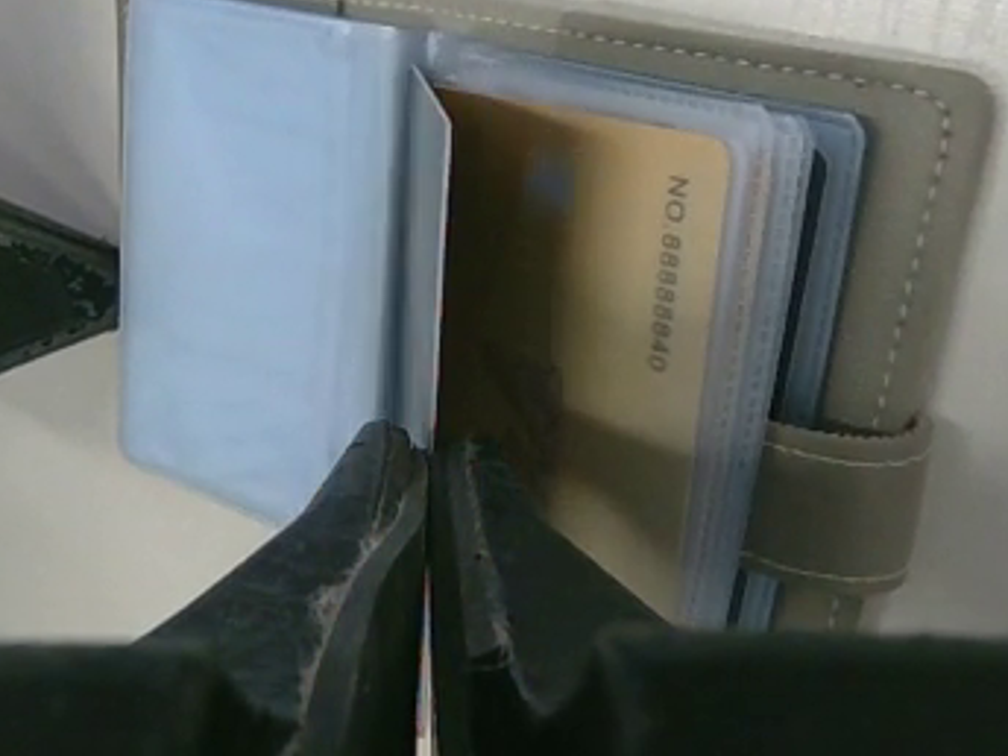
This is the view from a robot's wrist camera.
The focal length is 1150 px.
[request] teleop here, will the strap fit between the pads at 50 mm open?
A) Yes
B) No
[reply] A
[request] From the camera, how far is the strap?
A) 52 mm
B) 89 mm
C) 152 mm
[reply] C
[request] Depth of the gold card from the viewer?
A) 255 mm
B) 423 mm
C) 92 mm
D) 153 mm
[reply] D
